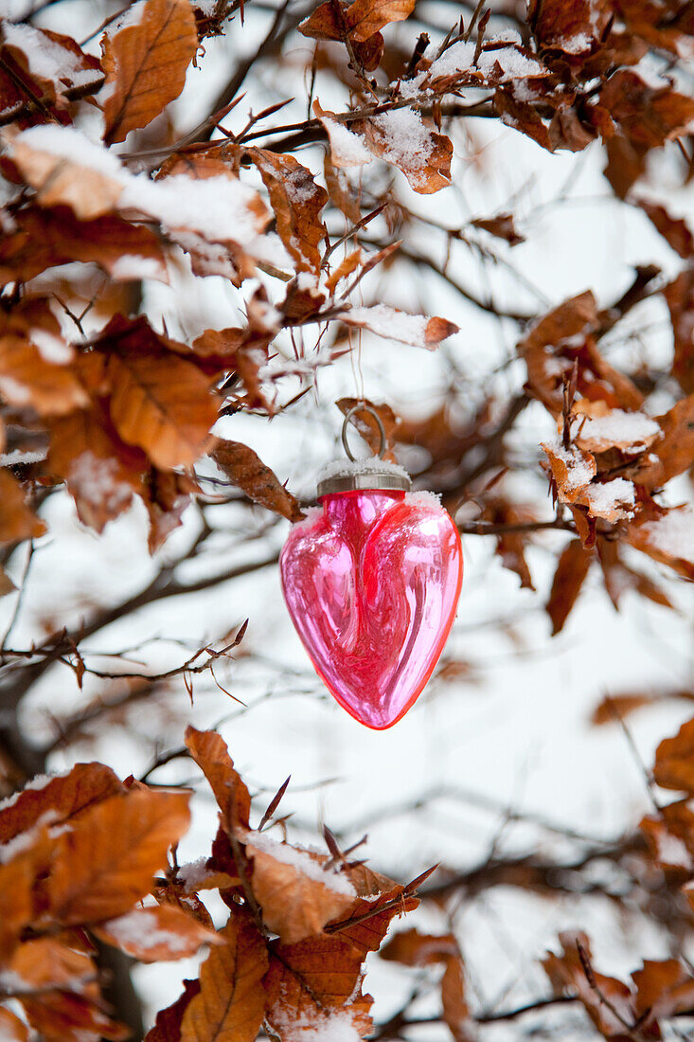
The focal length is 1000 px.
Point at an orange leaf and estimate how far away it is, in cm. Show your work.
Location: (114, 854)
Edges: (52, 916), (176, 792)
Size in the image = sqrt((176 - 52)^2 + (916 - 792)^2) = 175 px
True size ≈ 5.3 cm
Distance from the camera = focal length * true size / size in the image = 1000 * 5.3 / 175 = 30.3 cm
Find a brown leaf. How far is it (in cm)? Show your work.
Location: (156, 394)
Edges: (115, 318), (193, 462)
Size in the image = sqrt((193 - 115)^2 + (462 - 318)^2) = 164 px
True size ≈ 5.1 cm
Distance from the camera = focal length * true size / size in the image = 1000 * 5.1 / 164 = 31.1 cm
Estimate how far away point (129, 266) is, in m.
0.305
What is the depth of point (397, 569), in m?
0.461
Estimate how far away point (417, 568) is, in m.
0.461
